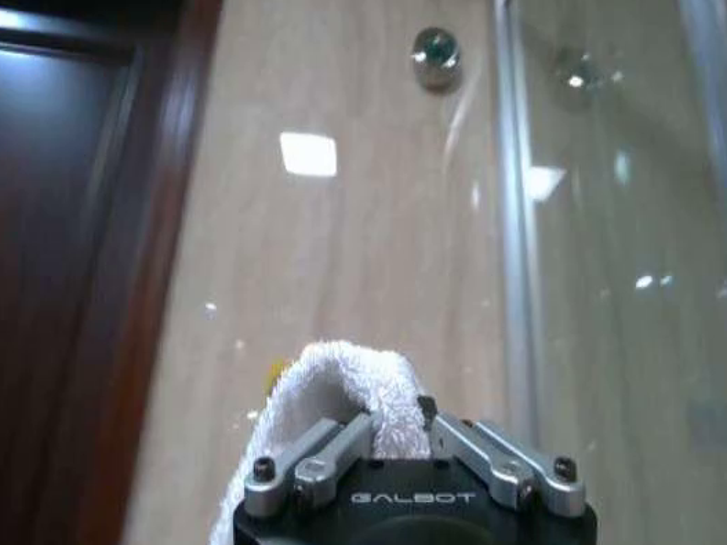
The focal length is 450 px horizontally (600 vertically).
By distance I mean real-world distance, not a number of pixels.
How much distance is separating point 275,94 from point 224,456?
1.412 feet

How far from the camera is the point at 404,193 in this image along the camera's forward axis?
0.697 metres

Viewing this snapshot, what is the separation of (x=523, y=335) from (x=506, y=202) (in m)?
0.164

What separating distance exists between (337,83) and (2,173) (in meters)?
0.597

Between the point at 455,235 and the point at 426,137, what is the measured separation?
5.41 inches

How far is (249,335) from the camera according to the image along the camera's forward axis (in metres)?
0.627

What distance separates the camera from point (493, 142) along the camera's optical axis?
0.727 metres

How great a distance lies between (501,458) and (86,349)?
2.426 ft

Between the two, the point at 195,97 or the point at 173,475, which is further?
the point at 195,97

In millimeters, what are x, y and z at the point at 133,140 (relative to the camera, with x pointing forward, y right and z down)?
(812, -414, -179)

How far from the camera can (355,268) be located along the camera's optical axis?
659 millimetres

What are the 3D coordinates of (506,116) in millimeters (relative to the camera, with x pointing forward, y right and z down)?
(721, 236, -192)

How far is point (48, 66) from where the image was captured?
846mm

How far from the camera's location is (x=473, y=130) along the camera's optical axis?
73.4 centimetres

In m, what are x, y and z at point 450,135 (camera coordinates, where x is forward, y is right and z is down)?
(0.731, 0.144, -0.169)

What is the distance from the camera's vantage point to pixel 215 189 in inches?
27.16

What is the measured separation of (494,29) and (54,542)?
0.902 meters

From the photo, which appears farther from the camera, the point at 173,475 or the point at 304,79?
the point at 304,79

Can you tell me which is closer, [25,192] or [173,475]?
[173,475]

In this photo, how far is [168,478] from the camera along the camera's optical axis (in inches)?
22.60

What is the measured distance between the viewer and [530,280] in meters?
0.626
